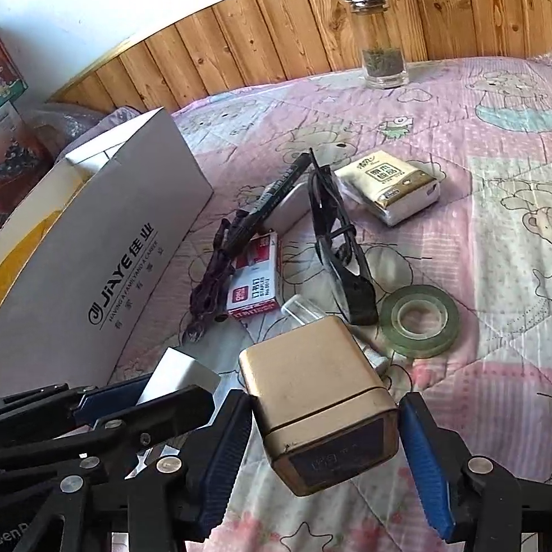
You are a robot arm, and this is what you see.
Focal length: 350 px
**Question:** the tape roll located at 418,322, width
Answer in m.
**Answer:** My estimate is 0.050 meters.

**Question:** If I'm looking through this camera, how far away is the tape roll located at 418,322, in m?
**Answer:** About 0.207 meters from the camera.

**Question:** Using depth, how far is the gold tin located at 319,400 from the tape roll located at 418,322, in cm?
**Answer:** roughly 11.3 centimeters

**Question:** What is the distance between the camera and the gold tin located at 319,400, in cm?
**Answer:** Approximately 11.3 centimeters.

